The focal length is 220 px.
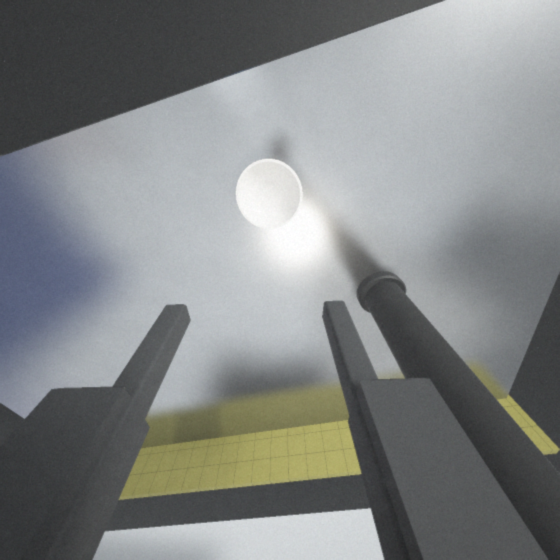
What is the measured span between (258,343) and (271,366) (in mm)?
85

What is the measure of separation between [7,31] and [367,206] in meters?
1.391

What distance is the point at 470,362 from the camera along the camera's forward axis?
1.821ft

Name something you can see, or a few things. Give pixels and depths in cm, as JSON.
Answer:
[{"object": "bowl", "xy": [269, 193], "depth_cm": 35.2}]

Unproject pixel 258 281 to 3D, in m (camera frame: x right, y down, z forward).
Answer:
(-0.042, 0.003, 0.438)

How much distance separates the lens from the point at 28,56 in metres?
0.813

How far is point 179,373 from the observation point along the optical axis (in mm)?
576

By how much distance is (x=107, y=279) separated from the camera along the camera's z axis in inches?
17.14

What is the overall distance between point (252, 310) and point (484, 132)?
469mm

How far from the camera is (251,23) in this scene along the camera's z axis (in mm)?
772

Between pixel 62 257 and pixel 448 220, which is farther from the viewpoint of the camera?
pixel 62 257

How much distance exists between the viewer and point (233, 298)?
0.458 m

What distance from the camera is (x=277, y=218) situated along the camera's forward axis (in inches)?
14.27

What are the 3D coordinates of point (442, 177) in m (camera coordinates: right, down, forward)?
(0.251, -0.158, 0.345)

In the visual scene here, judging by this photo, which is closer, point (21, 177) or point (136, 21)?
point (21, 177)

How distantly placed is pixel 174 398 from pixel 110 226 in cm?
49.2

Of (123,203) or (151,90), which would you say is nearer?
(123,203)

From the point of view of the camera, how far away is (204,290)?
44.8 centimetres
